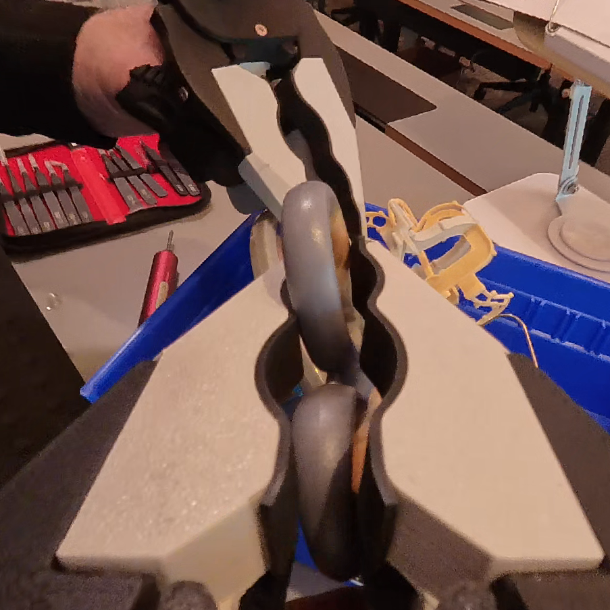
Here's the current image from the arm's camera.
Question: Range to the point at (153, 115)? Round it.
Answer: 26 cm

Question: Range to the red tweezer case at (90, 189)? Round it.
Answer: 52 cm

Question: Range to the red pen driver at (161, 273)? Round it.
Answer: 43 cm

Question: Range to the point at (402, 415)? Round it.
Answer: 8 cm

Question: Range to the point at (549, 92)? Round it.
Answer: 268 cm

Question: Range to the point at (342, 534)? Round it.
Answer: 10 cm

